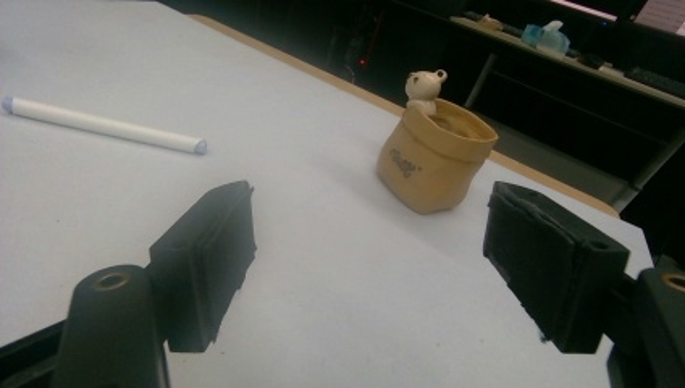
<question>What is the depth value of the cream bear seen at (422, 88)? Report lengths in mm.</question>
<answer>It's roughly 275 millimeters from the lens.</answer>
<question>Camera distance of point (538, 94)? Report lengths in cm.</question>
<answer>It's roughly 150.5 centimeters from the lens.</answer>
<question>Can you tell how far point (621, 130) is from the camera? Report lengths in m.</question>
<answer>Around 1.414 meters.</answer>
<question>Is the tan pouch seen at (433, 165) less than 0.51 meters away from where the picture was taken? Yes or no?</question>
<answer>Yes</answer>
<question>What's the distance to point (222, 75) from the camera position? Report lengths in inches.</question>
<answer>It's about 17.1 inches away.</answer>
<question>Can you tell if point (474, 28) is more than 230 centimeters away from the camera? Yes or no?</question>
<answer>No</answer>
